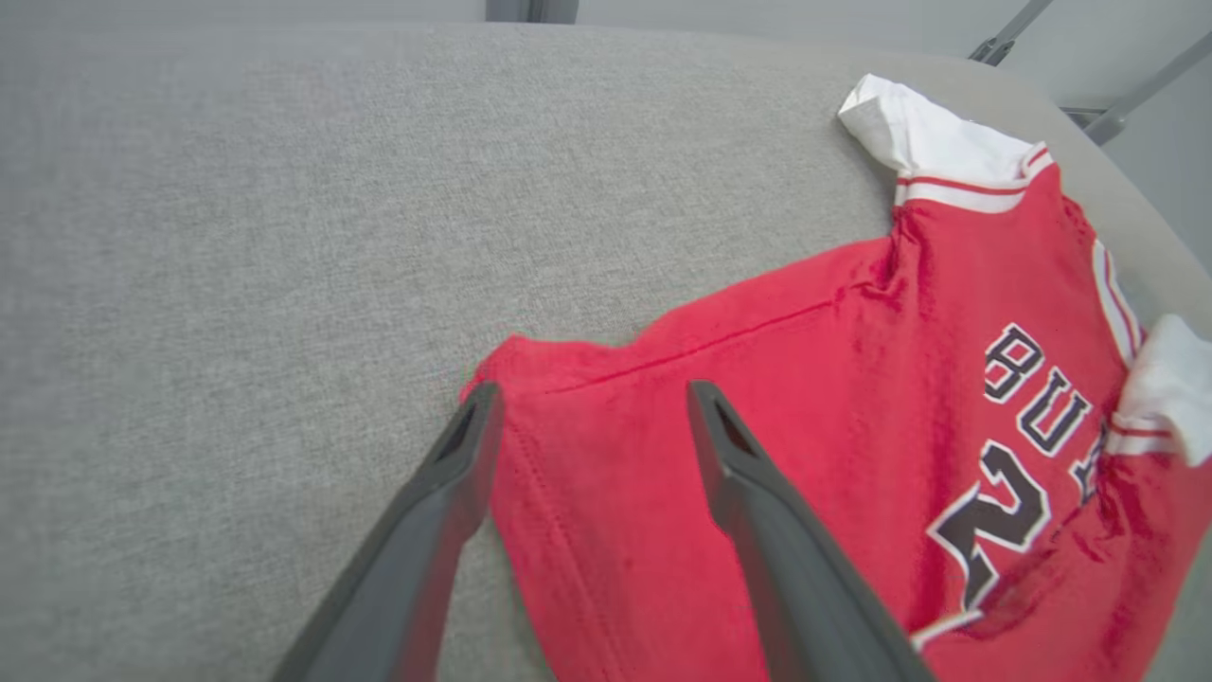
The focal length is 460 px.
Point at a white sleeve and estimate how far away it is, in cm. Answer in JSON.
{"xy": [915, 135], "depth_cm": 25.9}
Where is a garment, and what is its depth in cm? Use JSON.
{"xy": [915, 358], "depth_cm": 20.5}
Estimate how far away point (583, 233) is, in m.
0.20
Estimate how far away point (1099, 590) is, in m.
0.17
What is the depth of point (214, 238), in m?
0.15
